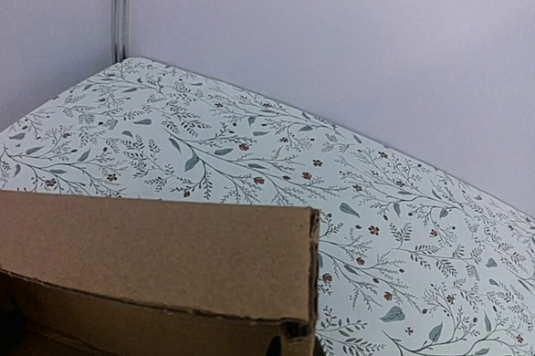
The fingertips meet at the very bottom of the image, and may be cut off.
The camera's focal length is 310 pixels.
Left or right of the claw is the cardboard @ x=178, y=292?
Hmm, left.

